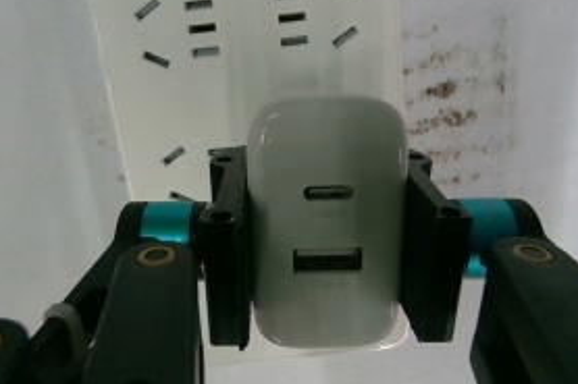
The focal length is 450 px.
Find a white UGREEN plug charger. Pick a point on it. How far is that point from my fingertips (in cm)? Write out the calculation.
Where the fingertips would meet: at (307, 210), depth ≈ 11.2 cm
White UGREEN plug charger: at (329, 142), depth ≈ 9.0 cm
Ahead = object depth - fingertip depth = 9.0 - 11.2 = -2.2 cm
Right of the fingertips ≈ 0.3 cm
Down from the fingertips ≈ -1.5 cm
Total distance = √(ahead² + right² + down²) = √((-2.2)² + 0.3² + (-1.5)²) = 2.7 cm
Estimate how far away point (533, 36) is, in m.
0.155
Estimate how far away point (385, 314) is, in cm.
10.0
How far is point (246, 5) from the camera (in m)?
0.124
